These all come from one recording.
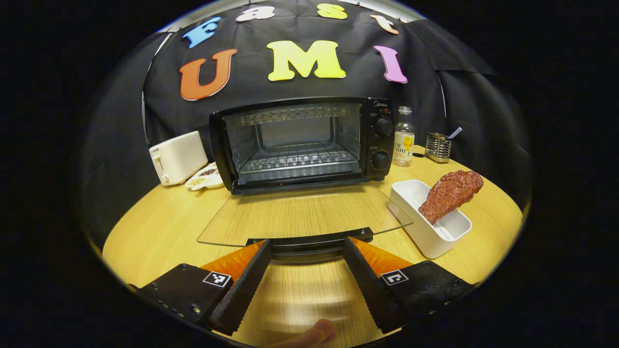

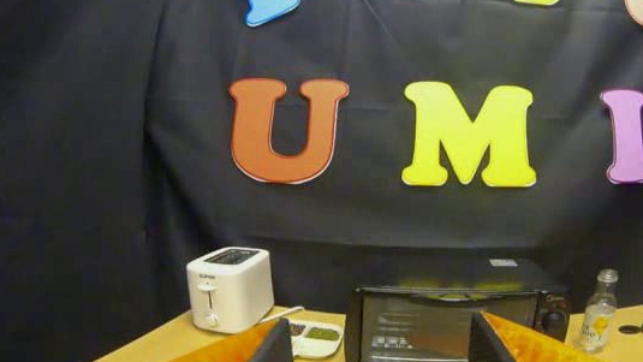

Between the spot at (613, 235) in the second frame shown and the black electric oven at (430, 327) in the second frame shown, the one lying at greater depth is the spot at (613, 235) in the second frame shown.
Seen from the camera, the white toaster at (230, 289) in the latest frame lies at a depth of 67.1 centimeters.
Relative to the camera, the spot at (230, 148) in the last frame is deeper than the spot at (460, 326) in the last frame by 44.8 centimeters.
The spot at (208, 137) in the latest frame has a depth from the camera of 94.0 centimeters.
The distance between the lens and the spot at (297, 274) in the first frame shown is 13.8 centimeters.
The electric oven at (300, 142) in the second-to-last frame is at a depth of 46.1 centimeters.
